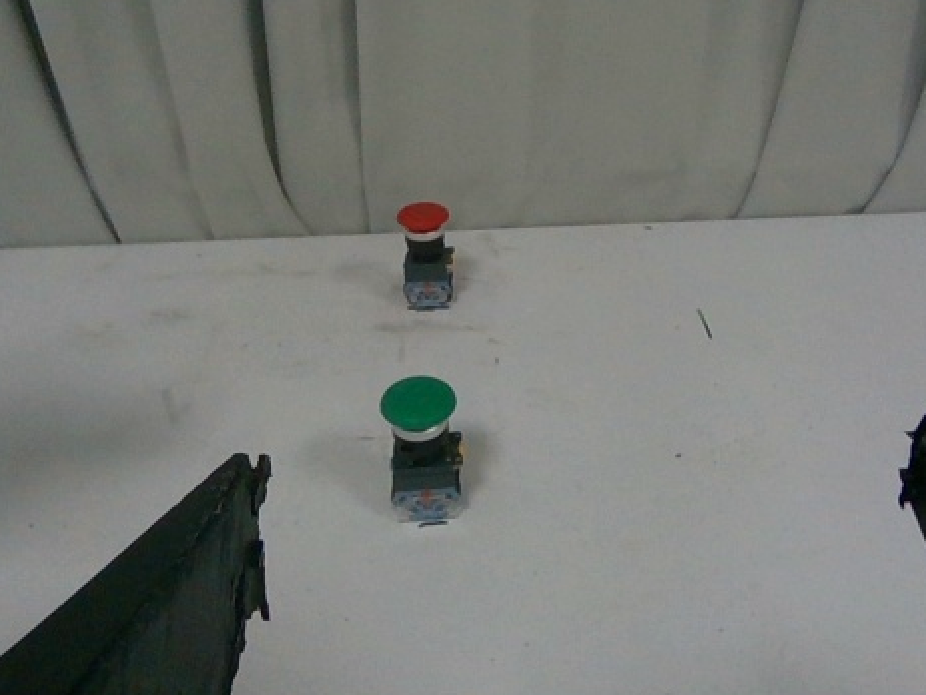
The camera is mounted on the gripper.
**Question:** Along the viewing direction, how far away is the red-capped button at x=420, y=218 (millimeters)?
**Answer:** 572 millimeters

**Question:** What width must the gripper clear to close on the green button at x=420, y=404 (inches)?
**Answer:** 1.4 inches

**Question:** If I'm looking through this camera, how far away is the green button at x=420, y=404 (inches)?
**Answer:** 15.8 inches

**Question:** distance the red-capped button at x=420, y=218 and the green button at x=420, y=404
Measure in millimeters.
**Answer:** 202 millimeters

